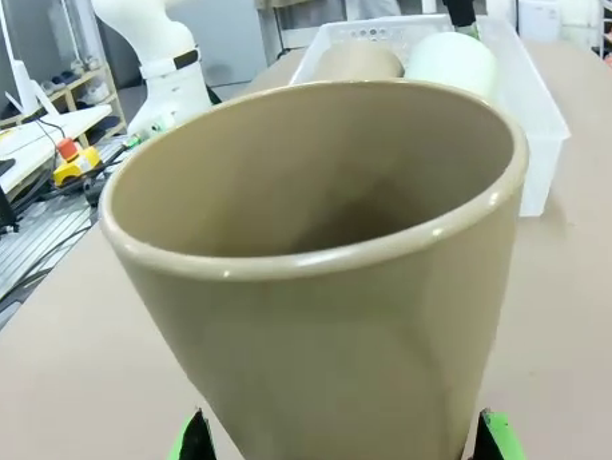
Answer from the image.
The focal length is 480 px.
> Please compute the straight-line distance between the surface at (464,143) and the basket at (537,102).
0.28 m
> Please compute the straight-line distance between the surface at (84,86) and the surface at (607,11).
3.55 m
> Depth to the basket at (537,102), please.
0.34 m
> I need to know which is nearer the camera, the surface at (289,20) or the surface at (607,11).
the surface at (607,11)
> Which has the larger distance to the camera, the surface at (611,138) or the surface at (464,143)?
the surface at (611,138)
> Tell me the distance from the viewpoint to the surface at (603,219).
0.31 m
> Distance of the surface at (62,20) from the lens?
2.96 m
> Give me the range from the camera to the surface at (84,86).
3.03 m
